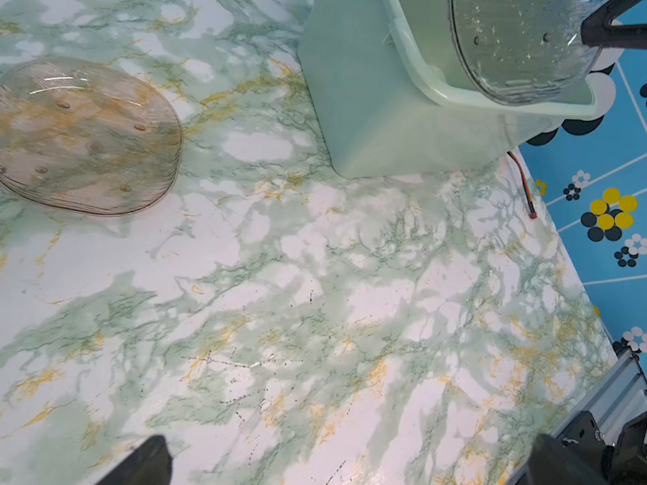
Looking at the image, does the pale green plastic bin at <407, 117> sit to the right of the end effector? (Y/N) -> Y
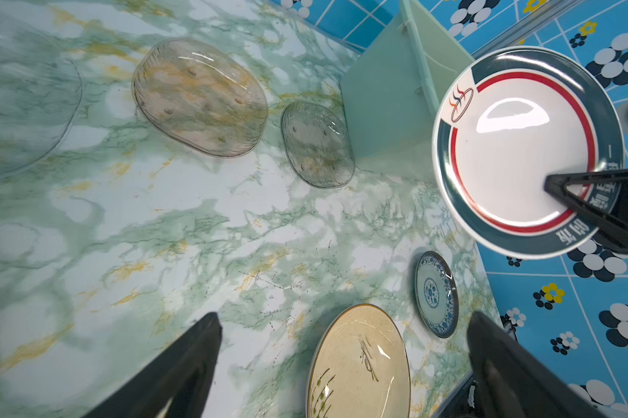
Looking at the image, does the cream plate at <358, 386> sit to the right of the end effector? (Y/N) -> Y
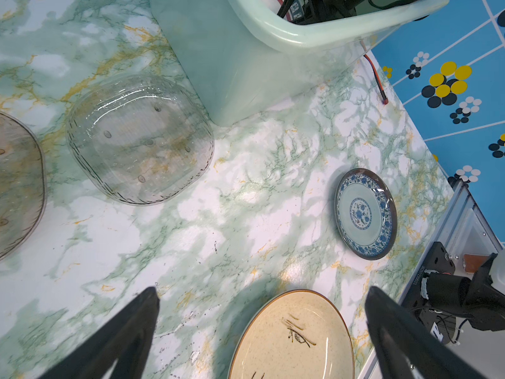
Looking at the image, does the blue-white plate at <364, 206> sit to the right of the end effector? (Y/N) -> Y
